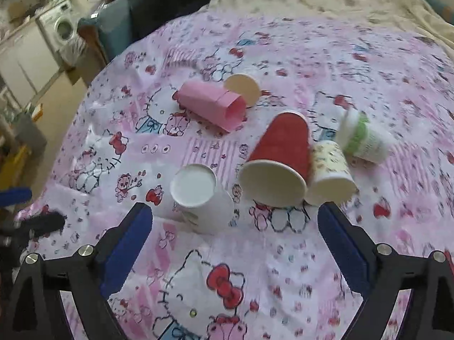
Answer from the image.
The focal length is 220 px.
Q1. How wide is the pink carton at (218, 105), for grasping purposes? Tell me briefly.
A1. Looks like 2.5in.

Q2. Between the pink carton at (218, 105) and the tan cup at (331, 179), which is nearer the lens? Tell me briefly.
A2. The tan cup is closer.

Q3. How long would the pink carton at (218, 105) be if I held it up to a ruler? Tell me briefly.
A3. I'd say 5.0in.

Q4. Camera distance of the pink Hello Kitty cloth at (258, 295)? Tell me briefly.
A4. Somewhere near 8.0in.

